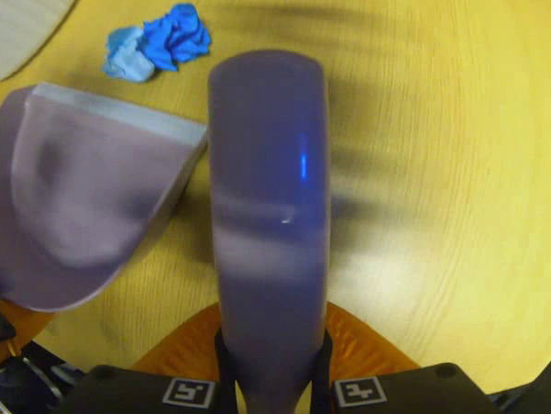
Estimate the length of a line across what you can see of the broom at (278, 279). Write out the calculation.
Real size ~ 3.4 cm
Edges: (218, 281), (326, 278)
Size in pixels = sqrt((326 - 218)**2 + (281 - 278)**2) = 108 px
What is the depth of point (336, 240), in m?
0.171
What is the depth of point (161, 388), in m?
0.060
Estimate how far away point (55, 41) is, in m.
0.216
